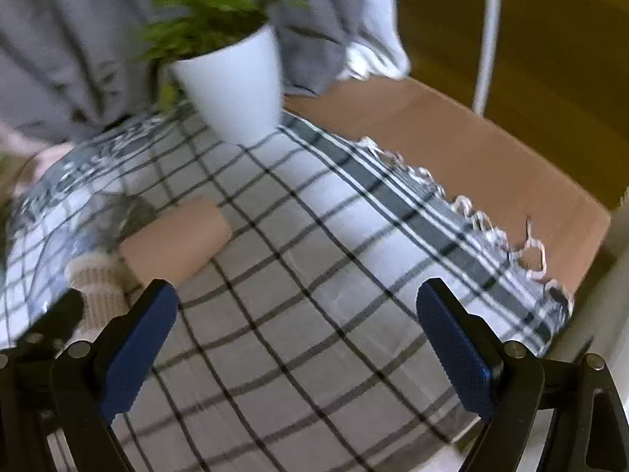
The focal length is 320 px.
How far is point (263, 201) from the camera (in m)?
0.375
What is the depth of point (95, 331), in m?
0.248
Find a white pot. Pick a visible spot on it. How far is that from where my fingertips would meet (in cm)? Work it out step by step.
Where the fingertips would meet: pixel (296, 281), depth ~ 12.9 cm
White pot: pixel (233, 86), depth ~ 37.0 cm
Ahead = object depth - fingertip depth = 37.0 - 12.9 = 24.1 cm
Right of the fingertips ~ -7.3 cm
Down from the fingertips ~ -16.3 cm
Distance = sqrt(ahead**2 + right**2 + down**2) = sqrt(24.1**2 + (-7.3)**2 + (-16.3)**2) = 30.0 cm
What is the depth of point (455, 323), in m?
0.080
